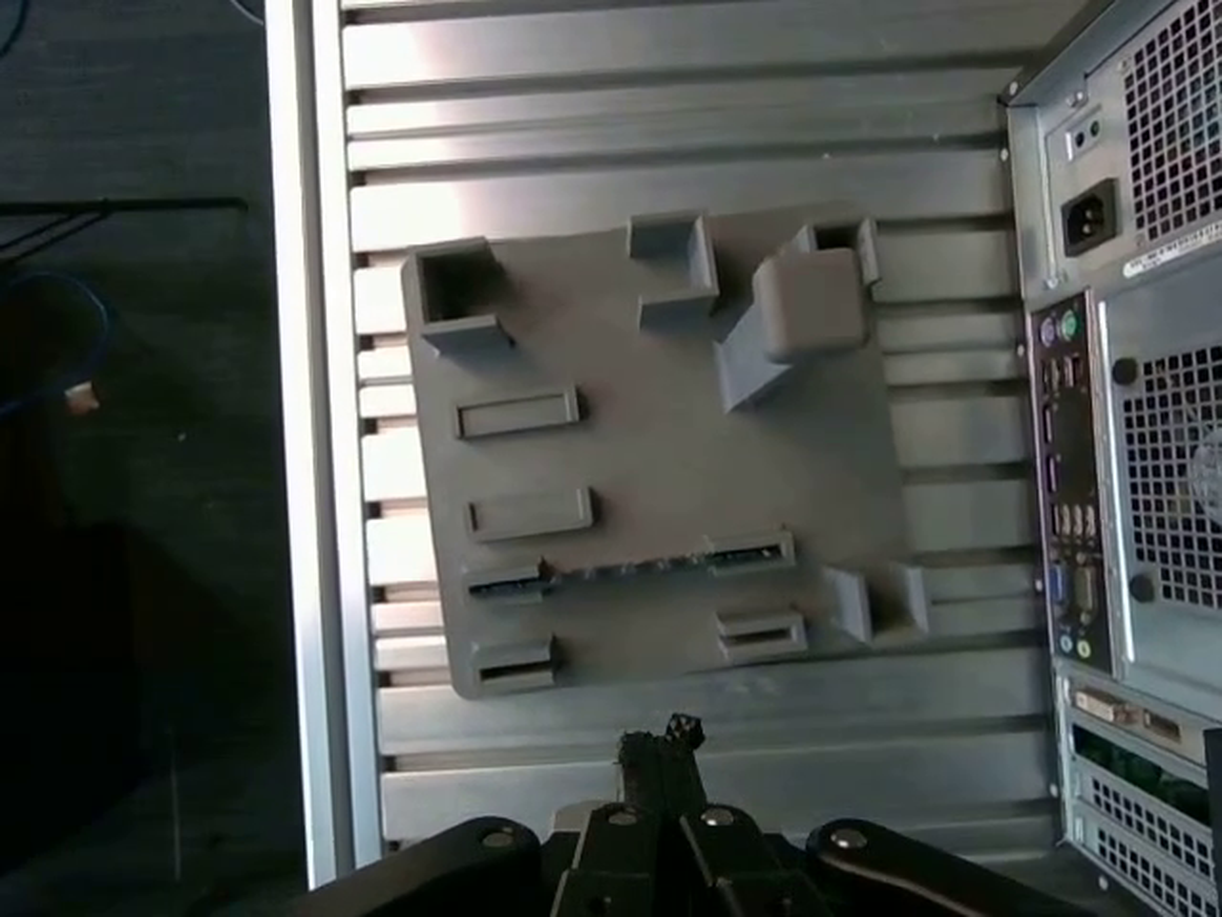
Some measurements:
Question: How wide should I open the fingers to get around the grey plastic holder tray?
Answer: 0.214 m.

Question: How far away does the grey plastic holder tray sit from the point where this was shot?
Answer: 0.348 m.

